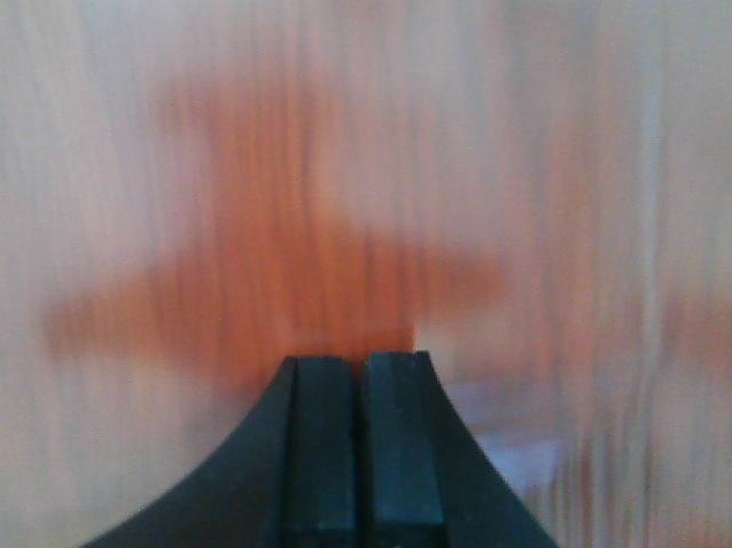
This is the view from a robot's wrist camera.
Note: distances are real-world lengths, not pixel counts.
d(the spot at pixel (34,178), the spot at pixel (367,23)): 2.7 inches
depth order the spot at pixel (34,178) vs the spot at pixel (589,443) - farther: the spot at pixel (589,443)
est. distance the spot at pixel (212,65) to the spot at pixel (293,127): 0.7 inches
